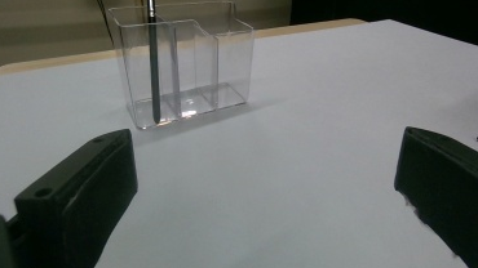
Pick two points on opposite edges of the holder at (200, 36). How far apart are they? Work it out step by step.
Real size: about 11.4 cm
Edges: (175, 4), (200, 112)
Size in the image = sqrt((200 - 175)^2 + (112 - 4)^2) = 111 px
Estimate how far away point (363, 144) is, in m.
0.273
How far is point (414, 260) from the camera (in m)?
0.177
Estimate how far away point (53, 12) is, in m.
1.197
